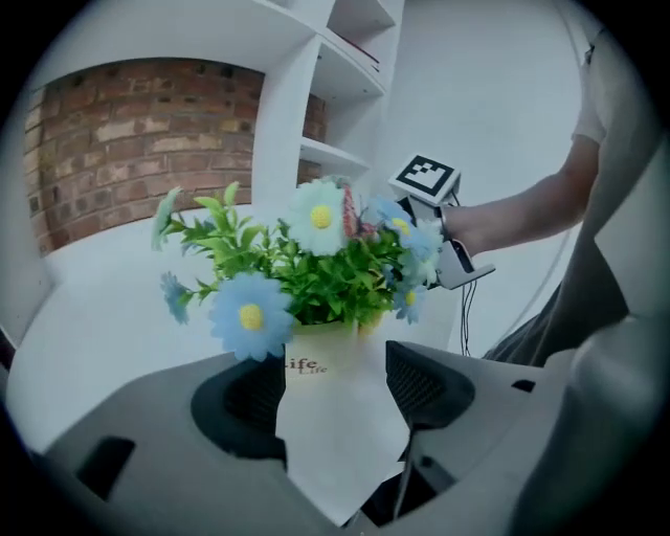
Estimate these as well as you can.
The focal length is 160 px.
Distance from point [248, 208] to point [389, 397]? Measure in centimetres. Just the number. 57.4
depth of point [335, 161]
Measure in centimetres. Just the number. 45.2
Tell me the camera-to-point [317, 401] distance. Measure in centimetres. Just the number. 13.1
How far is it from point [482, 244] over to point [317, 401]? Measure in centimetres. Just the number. 24.5
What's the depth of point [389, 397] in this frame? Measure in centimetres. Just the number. 14.2
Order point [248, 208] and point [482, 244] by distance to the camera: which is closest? point [482, 244]
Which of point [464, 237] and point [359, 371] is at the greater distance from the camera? point [359, 371]
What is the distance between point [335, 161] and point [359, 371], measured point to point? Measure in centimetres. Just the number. 54.3
